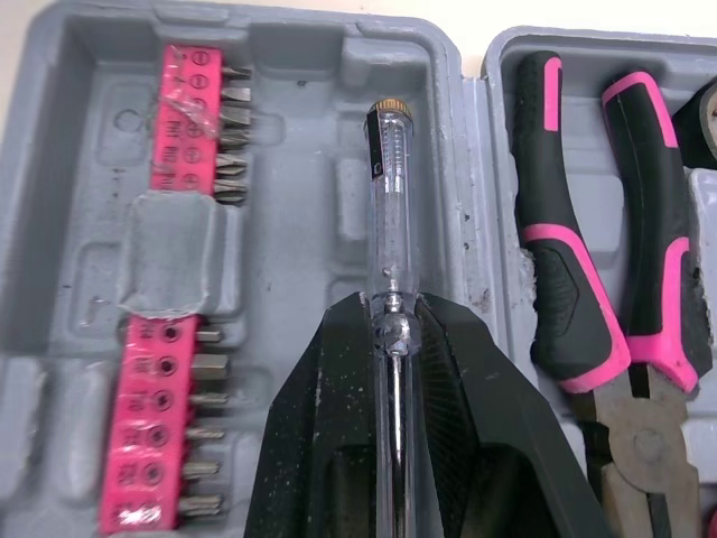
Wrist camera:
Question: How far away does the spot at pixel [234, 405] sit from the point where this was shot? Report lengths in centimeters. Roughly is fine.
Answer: It's 11 cm away.

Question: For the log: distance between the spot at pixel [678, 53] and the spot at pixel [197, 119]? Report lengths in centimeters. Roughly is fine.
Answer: Looks like 15 cm.

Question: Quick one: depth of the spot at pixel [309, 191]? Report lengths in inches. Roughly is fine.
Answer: I'd estimate 5 in.

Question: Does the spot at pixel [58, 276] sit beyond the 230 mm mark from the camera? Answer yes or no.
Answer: no

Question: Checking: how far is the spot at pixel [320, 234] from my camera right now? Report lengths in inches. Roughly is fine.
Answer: Close to 5 in.

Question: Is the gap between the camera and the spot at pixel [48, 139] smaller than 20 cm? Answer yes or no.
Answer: yes

